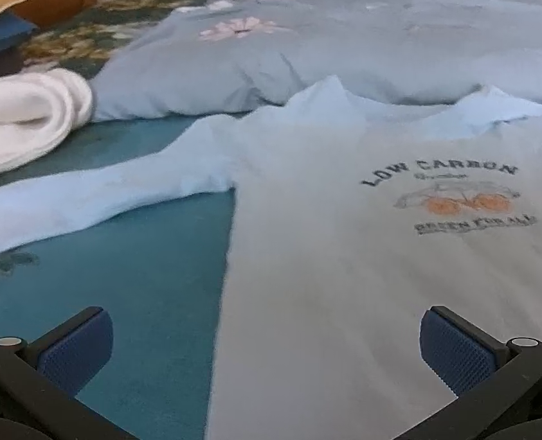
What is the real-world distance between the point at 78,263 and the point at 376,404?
210 millimetres

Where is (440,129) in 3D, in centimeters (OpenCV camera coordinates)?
(16.1, -8.5, 43.1)

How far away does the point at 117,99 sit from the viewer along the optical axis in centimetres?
52.4

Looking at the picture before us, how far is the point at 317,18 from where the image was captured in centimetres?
70.9

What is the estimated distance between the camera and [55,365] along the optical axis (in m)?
0.102

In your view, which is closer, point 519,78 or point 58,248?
point 58,248

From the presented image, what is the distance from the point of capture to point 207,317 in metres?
0.253

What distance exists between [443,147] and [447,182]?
0.209ft

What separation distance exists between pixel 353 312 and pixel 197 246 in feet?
0.385

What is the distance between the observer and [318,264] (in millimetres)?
280

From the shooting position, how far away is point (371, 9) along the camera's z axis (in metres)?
0.780

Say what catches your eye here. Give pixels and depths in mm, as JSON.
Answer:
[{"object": "patterned bed", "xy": [145, 381], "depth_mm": 216}, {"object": "light blue long-sleeve t-shirt", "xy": [378, 225], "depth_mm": 312}]

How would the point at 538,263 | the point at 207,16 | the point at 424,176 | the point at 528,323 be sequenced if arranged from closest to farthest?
the point at 528,323
the point at 538,263
the point at 424,176
the point at 207,16

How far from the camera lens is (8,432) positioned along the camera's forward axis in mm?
62

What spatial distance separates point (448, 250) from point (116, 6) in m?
1.451

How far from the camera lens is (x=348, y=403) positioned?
0.635ft

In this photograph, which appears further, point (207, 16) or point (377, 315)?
point (207, 16)

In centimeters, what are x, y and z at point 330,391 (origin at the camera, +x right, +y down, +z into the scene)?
(2.6, 7.5, 20.0)
